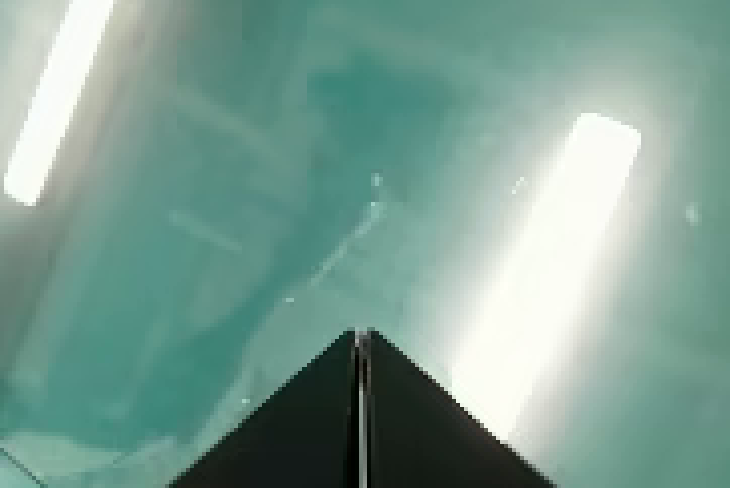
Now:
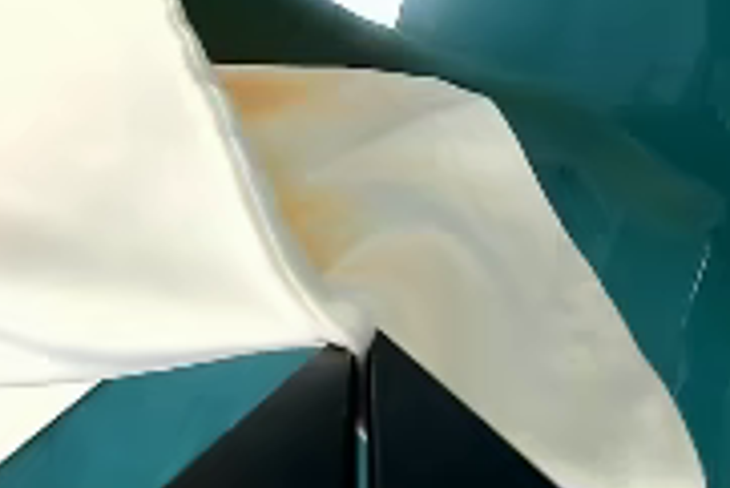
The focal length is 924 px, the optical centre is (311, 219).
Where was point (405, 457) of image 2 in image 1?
on the gripper
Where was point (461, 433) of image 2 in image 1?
on the gripper
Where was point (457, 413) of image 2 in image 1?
on the gripper
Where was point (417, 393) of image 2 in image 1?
on the gripper
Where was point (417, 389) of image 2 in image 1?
on the gripper
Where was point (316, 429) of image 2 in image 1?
on the gripper
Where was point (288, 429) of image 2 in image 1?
on the gripper
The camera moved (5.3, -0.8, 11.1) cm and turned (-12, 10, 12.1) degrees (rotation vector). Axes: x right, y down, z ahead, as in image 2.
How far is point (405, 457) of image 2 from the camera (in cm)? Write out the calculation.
Match in image 1: it moves with the camera, so can't triangulate
Estimated depth ≈ 12.0 cm
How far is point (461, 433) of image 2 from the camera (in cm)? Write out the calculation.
Match in image 1: it moves with the camera, so can't triangulate
Estimated depth ≈ 12.5 cm
